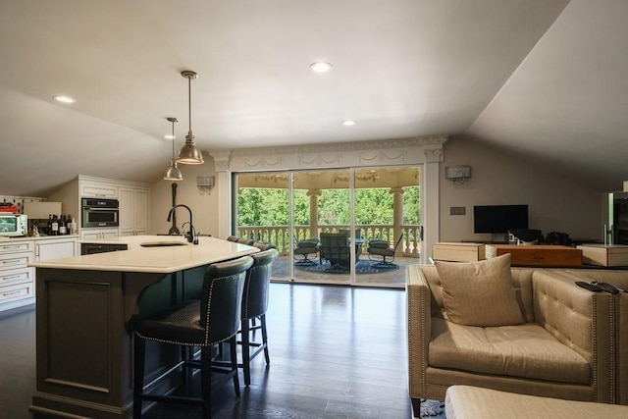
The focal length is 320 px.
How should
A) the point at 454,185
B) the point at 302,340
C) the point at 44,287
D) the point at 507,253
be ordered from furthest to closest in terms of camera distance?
the point at 454,185
the point at 302,340
the point at 507,253
the point at 44,287

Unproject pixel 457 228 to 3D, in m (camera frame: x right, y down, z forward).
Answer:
(2.18, 0.28, 4.89)

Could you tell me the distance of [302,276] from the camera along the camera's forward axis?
19.2ft

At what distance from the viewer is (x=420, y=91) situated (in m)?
3.11

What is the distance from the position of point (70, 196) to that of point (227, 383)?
448cm

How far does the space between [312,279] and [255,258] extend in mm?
3665

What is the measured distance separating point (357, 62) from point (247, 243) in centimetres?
211

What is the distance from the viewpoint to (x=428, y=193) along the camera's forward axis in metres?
4.98

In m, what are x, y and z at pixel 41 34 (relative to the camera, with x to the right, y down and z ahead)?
(-1.79, -1.15, 2.11)

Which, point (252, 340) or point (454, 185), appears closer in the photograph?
point (252, 340)

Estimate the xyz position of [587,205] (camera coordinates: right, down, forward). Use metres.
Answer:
(3.73, -0.05, 4.39)

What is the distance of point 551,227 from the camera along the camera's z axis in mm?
4535

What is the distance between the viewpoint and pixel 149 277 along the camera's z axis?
1822mm

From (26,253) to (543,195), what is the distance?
7.16 metres

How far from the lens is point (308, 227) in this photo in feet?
19.1

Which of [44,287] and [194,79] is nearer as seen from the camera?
[44,287]

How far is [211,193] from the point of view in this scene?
6.00m

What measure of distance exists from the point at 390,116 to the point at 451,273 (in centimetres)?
230

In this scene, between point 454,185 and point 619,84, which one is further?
point 454,185

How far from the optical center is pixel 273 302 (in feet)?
14.6

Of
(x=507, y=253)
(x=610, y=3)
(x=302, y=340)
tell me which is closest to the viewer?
(x=610, y=3)

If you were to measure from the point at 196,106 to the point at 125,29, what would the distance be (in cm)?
144

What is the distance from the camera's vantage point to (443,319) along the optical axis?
221 cm
